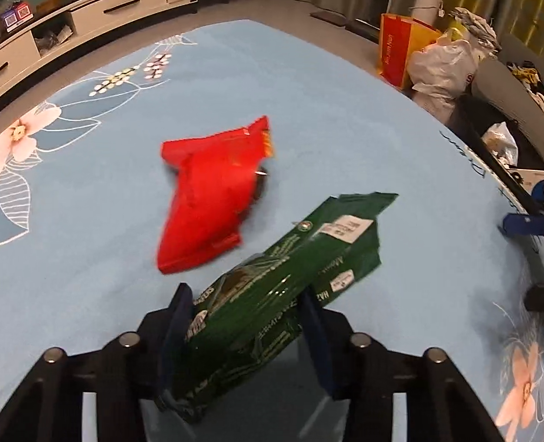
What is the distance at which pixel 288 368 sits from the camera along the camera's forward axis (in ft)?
0.38

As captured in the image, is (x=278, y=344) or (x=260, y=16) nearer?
(x=278, y=344)

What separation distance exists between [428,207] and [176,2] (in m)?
1.85

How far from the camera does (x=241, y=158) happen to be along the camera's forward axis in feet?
0.39

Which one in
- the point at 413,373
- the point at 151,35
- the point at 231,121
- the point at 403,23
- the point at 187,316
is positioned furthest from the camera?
the point at 151,35

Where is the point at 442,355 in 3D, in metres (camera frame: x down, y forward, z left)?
(0.043, 0.066, -0.057)

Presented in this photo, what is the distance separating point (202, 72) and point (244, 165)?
0.17 m

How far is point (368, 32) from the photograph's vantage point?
137.0 cm

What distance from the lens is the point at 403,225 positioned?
0.541 feet

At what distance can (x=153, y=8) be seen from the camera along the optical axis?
3.656 feet

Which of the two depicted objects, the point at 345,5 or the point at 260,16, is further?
the point at 345,5

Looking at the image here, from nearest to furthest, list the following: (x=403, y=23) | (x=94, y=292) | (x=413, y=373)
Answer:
(x=413, y=373)
(x=94, y=292)
(x=403, y=23)

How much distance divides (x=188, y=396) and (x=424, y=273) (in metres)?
0.15

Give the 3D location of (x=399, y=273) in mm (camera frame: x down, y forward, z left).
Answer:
(31, 148, -78)

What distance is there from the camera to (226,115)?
195 millimetres

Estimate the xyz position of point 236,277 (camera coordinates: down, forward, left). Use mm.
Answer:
(22, 103, 14)

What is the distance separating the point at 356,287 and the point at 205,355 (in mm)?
89

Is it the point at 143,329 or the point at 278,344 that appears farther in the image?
the point at 278,344

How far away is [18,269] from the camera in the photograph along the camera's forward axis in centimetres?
11.3

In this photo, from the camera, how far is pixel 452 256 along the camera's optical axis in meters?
0.16

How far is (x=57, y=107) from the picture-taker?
188mm

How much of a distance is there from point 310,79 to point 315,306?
0.22m
